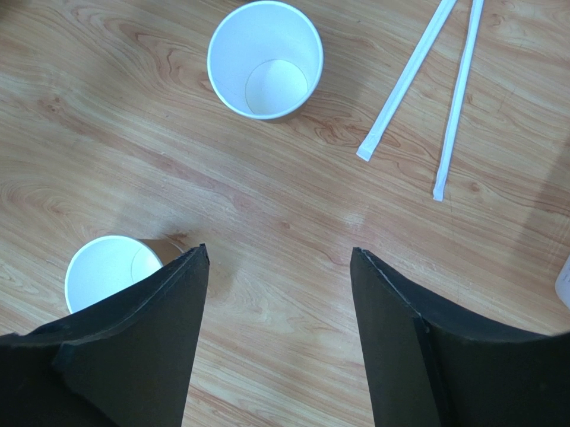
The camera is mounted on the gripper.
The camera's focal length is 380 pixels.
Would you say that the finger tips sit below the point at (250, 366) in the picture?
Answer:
no
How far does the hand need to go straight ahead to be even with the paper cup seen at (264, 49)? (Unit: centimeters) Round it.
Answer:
25
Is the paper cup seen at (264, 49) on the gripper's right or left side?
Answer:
left
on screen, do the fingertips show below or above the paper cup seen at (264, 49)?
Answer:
below
